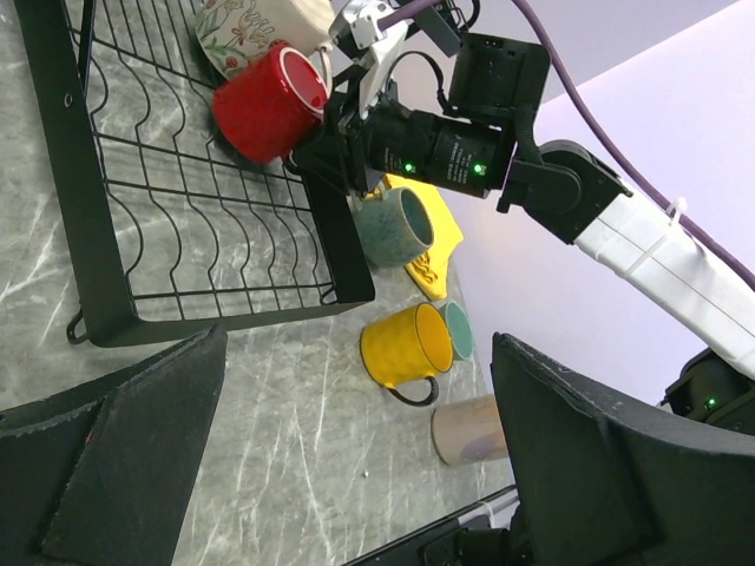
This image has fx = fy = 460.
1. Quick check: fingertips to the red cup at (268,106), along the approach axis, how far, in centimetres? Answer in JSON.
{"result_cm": 32.5}
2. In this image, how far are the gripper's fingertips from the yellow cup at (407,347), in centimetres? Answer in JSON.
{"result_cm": 38.3}
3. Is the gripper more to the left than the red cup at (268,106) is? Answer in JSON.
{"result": false}
